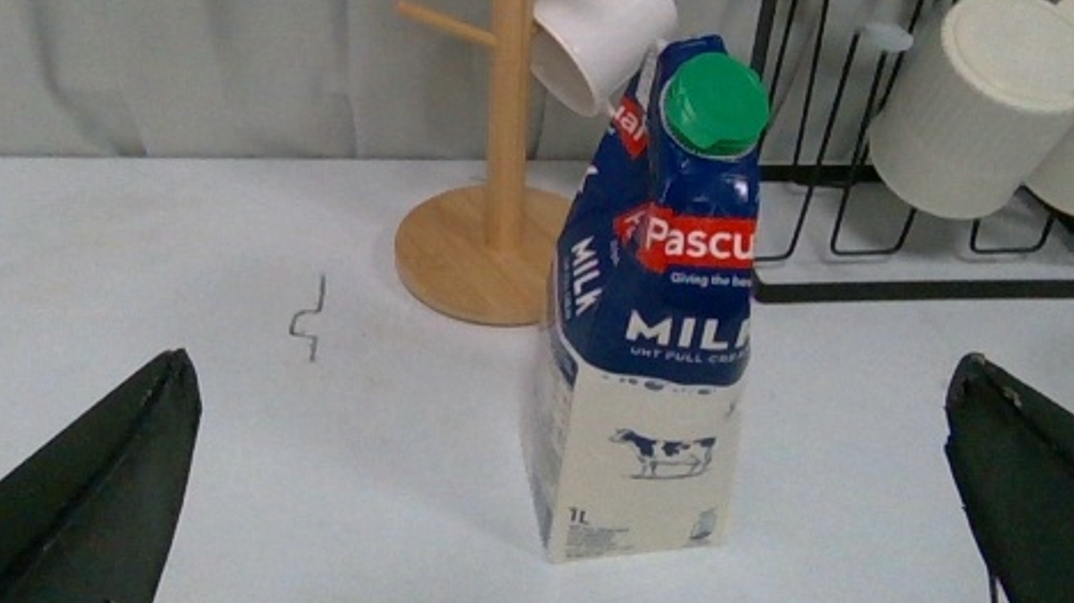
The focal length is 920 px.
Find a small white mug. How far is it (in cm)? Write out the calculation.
Position in the image: (1006, 72)
Edges: (899, 193), (1060, 2)
Apparent span = √((1060 − 899)² + (193 − 2)²) = 250 px
True span ≈ 12.0 cm
Distance from the camera = focal length × true span ÷ apparent span = 920 × 12.0 ÷ 250 = 44.2 cm
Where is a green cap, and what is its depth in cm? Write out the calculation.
Position in the image: (714, 106)
Edges: (671, 78), (761, 132)
Apparent span = √((761 − 671)² + (132 − 78)²) = 105 px
True span ≈ 3.2 cm
Distance from the camera = focal length × true span ÷ apparent span = 920 × 3.2 ÷ 105 = 28.0 cm
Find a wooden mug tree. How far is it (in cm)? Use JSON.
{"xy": [476, 251], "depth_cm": 52.8}
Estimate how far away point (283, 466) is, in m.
0.41
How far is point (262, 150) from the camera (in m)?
0.63
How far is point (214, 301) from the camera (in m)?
0.51
